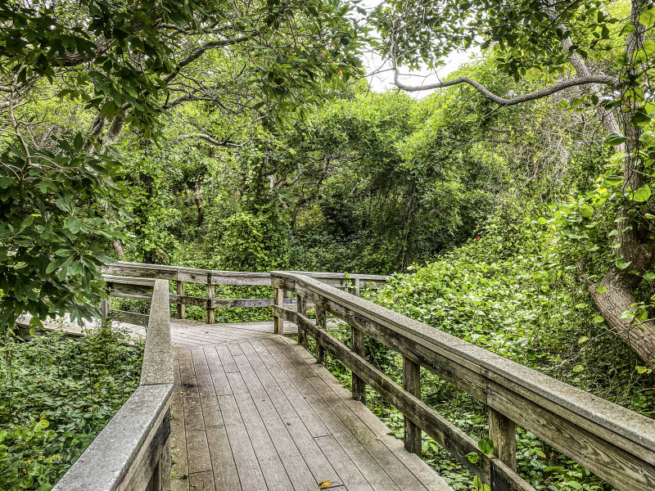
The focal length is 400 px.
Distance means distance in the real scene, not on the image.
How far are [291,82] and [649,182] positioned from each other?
266cm

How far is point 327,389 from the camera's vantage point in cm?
406

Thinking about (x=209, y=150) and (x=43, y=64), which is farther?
(x=209, y=150)

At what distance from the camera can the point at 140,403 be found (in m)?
1.72

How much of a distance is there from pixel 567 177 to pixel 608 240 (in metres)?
4.96

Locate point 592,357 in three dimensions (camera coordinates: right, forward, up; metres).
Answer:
(2.01, 3.06, -0.85)

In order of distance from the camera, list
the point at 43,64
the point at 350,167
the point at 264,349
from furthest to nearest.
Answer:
the point at 350,167, the point at 264,349, the point at 43,64

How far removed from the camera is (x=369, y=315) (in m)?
3.36

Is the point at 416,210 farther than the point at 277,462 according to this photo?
Yes

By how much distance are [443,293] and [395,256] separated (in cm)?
795

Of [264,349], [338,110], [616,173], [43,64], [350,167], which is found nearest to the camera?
[43,64]

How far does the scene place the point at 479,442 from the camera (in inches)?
80.2

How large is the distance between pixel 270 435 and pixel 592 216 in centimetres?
305

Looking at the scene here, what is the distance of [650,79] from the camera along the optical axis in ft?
8.75

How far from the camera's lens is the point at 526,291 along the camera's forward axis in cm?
489

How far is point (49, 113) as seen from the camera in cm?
755

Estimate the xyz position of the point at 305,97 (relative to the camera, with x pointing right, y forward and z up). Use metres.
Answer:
(-0.19, 3.49, 1.27)

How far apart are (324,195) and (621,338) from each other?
46.3 feet

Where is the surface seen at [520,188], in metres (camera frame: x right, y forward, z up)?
(4.25, 8.92, 1.25)

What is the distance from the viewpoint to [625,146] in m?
3.00

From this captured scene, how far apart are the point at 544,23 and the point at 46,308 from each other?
175 inches

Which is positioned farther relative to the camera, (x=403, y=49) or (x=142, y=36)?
(x=403, y=49)

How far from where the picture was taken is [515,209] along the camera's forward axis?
9.10 metres
